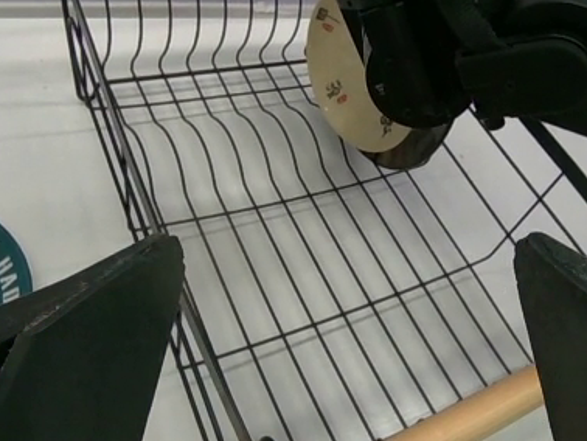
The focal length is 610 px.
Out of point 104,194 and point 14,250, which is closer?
point 14,250

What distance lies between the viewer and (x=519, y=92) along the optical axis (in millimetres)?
247

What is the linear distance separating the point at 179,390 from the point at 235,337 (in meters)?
0.054

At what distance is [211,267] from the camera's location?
500 mm

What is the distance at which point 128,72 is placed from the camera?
0.611m

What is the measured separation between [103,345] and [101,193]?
427mm

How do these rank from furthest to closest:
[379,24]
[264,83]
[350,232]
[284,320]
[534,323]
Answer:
1. [264,83]
2. [350,232]
3. [284,320]
4. [379,24]
5. [534,323]

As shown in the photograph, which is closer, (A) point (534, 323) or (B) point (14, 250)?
(A) point (534, 323)

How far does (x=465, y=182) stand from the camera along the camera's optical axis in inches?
24.39

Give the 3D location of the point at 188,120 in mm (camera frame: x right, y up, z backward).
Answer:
(-98, 96, -591)

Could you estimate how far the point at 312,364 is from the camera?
0.469 metres

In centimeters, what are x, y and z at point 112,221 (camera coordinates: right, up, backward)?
(-14.2, 0.0, -50.7)

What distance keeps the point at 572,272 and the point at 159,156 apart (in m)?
0.484

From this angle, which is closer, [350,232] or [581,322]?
[581,322]

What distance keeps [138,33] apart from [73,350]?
59.9 cm

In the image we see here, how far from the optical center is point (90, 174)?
1.739 ft

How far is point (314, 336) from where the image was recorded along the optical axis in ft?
1.579

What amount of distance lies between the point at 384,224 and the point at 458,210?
3.44 inches

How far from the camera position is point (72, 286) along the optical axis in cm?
11.2

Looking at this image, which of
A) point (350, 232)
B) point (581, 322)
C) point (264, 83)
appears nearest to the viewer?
point (581, 322)

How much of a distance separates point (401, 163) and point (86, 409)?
464 mm

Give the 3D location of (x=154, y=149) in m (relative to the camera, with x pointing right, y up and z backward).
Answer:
(-0.123, 0.064, -0.559)

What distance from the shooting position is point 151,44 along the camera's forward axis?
2.109 ft
